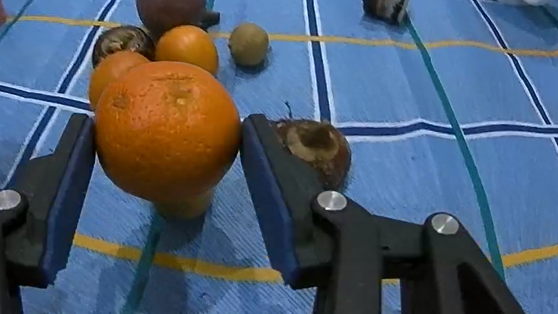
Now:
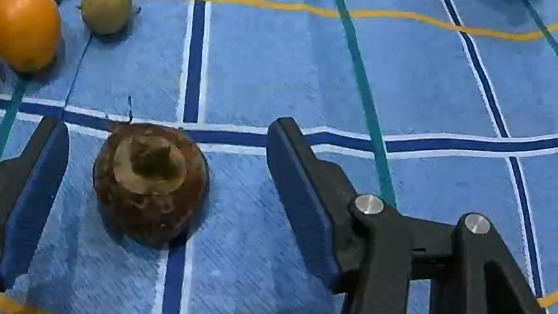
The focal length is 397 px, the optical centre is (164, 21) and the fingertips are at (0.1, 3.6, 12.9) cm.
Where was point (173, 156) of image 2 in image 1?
[330, 134]
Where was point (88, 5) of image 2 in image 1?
[236, 43]
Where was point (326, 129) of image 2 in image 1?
[421, 120]
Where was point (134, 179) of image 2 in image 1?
[305, 151]
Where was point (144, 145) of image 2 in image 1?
[307, 130]
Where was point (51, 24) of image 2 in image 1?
[214, 56]
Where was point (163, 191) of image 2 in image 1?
[325, 158]
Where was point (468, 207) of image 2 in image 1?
[528, 170]
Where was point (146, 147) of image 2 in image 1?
[309, 130]
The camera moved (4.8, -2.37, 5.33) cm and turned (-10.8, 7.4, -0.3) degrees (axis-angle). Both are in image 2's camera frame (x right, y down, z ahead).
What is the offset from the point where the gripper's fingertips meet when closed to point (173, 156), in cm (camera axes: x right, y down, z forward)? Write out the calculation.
In image 1: (330, 134)
Lens distortion: too large to triangulate
Depth by eye ≈ 11.7 cm
Right of the camera = (x - centre x) × depth / focal length = (173 - 164) × 11.7 / 397 = 0.3 cm
Down from the camera = (y - centre y) × depth / focal length = (156 - 21) × 11.7 / 397 = 4.0 cm
From the fingertips = (right, down, depth) - fingertips = (0.3, 4.0, 11.7) - (0.1, 3.6, 12.9) = (0.2, 0.4, -1.2) cm
If I closed now, would that point be between the fingertips? yes
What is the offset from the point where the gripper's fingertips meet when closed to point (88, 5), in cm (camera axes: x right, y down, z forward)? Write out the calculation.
In image 1: (236, 43)
Lens distortion: small
Without the rotation = (236, 43) rotated by (10.8, -7.4, 0.3) degrees = (184, -32)
Disparity in x = 184 - 88 = 96 px
Pixels from centre = 184 - 164 = 20 px
Depth = (focal length × move right - pixels from centre × move ahead) / disparity = (397 × 4.8 - 20 × 5.33) / 96 = (1905.6 - 106.6) / 96 = 1799 / 96 = 18.7 cm
Right of the camera = (x - centre x) × depth / focal length = (88 - 164) × 18.7 / 397 = -3.6 cm
Down from the camera = (y - centre y) × depth / focal length = (5 - 21) × 18.7 / 397 = -0.8 cm
From the fingertips = (right, down, depth) - fingertips = (-3.6, -0.8, 18.7) - (0.1, 3.6, 12.9) = (-3.7, -4.4, 5.8) cm
If I closed now, would that point be between the fingertips? no
